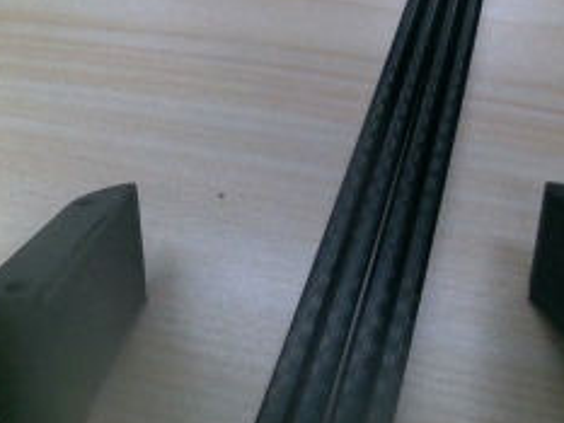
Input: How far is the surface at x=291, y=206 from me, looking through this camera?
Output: 4.5 inches
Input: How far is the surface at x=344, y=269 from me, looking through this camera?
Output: 4.1 inches
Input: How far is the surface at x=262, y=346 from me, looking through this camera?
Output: 4.0 inches
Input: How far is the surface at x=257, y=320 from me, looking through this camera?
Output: 4.1 inches
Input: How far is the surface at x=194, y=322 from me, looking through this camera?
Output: 4.1 inches
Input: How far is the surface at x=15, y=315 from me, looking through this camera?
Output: 2.3 inches
